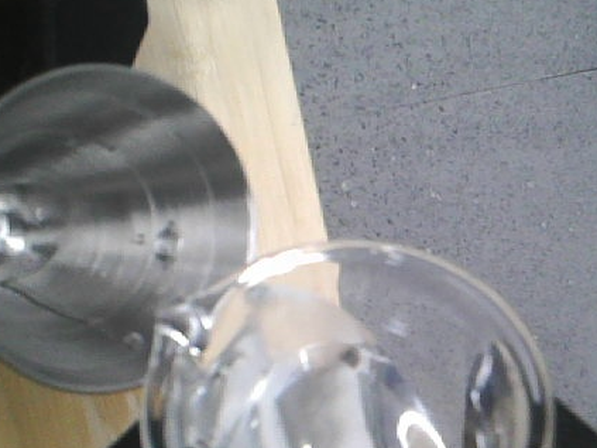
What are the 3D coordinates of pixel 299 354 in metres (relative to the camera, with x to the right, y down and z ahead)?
(0.000, 0.021, 0.114)

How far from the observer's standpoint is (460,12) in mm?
391

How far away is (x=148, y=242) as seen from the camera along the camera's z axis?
12.5 centimetres

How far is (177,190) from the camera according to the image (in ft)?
0.396

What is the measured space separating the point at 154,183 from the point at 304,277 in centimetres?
3.2

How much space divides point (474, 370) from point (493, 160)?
0.319 m

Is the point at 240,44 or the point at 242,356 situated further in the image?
the point at 240,44

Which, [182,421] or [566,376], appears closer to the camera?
[182,421]

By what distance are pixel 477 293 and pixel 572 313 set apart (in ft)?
1.276

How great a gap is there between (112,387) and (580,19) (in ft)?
1.539

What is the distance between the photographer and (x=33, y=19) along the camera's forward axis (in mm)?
122

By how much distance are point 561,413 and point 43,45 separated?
103mm

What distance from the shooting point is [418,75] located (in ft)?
1.198

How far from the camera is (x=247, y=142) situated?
272mm

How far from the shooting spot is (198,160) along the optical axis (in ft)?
0.382

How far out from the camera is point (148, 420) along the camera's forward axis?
0.092 m

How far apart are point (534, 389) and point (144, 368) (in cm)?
5.7

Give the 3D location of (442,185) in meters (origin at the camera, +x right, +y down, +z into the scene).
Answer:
(0.079, -0.021, 0.375)

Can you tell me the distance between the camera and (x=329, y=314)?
0.112 meters

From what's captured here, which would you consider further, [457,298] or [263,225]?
[263,225]

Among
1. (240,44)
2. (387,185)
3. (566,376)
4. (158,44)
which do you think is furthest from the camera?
(566,376)

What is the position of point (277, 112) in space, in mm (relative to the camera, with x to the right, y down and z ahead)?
(-8, -45, 281)

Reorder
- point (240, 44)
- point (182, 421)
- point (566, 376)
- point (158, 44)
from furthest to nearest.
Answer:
point (566, 376), point (240, 44), point (158, 44), point (182, 421)
